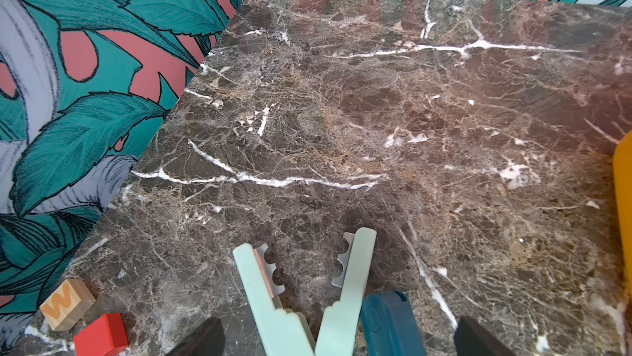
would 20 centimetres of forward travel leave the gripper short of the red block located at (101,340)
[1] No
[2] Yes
[1] No
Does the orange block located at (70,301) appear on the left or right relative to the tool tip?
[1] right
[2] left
[2] left
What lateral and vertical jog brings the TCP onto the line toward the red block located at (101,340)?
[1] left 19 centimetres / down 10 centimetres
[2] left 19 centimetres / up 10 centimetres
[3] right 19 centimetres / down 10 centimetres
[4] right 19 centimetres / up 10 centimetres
[1] left 19 centimetres / down 10 centimetres
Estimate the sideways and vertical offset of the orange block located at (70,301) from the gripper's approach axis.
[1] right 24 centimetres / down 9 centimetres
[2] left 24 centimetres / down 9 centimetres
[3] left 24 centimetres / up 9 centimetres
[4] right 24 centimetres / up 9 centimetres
[2] left 24 centimetres / down 9 centimetres
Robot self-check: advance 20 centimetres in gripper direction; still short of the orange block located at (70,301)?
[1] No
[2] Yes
[1] No
